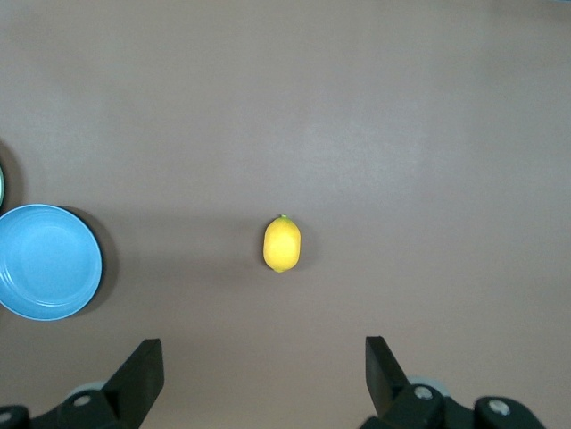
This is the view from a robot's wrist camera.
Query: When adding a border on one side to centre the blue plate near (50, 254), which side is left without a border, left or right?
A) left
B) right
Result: B)
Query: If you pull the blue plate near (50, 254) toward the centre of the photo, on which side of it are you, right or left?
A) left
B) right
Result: B)
